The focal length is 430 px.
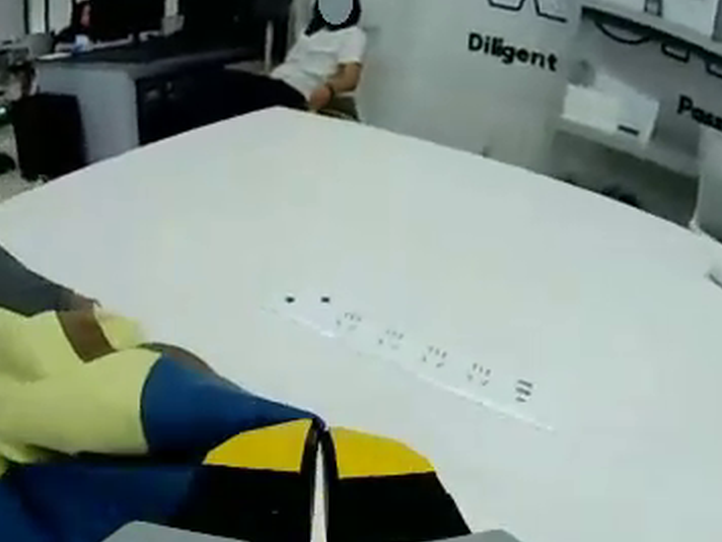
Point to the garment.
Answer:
(45,370)

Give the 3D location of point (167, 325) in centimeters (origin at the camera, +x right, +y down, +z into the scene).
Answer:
(-16.8, 5.1, 34.8)

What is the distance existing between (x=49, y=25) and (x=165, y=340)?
657.6cm

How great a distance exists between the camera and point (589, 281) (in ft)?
1.63

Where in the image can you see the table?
(654,530)

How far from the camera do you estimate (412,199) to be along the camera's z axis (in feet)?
2.06

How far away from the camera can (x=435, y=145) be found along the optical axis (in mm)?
871

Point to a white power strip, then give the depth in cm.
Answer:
(420,350), 37.1 cm

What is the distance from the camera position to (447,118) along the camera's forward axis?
7.912 feet

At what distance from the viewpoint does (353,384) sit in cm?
32.9

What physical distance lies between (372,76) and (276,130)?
1677 millimetres

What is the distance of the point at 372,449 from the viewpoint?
98mm

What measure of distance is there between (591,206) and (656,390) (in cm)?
45.5

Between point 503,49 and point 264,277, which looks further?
point 503,49

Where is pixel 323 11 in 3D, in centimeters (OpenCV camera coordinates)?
(-16.4, -132.3, 189.7)

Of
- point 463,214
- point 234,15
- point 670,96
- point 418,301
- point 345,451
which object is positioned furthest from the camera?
point 234,15

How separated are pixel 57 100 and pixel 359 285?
243.6 cm

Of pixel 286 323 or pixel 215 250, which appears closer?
pixel 286 323

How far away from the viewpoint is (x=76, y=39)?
1.92 meters

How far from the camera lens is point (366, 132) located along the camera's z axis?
88.7 cm
